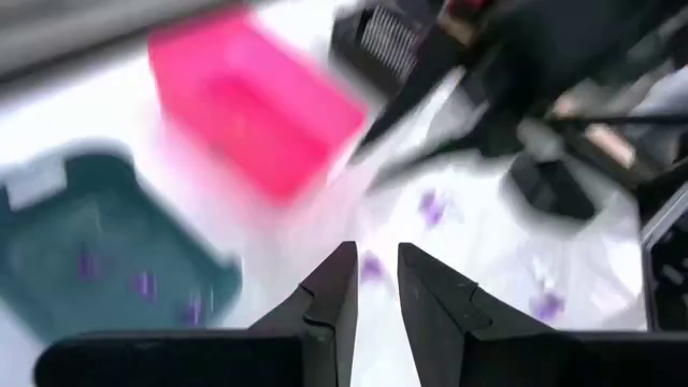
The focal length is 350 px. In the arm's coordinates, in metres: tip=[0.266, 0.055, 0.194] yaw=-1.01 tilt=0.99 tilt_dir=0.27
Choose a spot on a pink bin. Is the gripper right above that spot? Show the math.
Pink bin: pixel (261, 108)
Where the gripper would land: (253, 355)
Error right in the picture ≈ -0.030 m (measured parallel to the ground, though from here the point appears right of the landing spot)
Error up in the picture ≈ 0.257 m
Picture right, in the arm's axes = (cos(yaw), sin(yaw)) = (cos(-1.01), sin(-1.01)) = (0.532, -0.847)
Picture up, in the arm's axes = (-sin(yaw), cos(yaw)) = (0.847, 0.532)
Move = error right * picture right + error up * picture up = -0.030 * (0.532, -0.847) + 0.257 * (0.847, 0.532) = (0.202, 0.162) m
Goal = tip + move = (0.266, 0.055) + (0.202, 0.162) = (0.468, 0.217) m
Distance to move = sqrt(0.202^2 + 0.162^2) = 0.259 m
Lined up (within 0.02 m)? 0.259 >= 0.02, so no
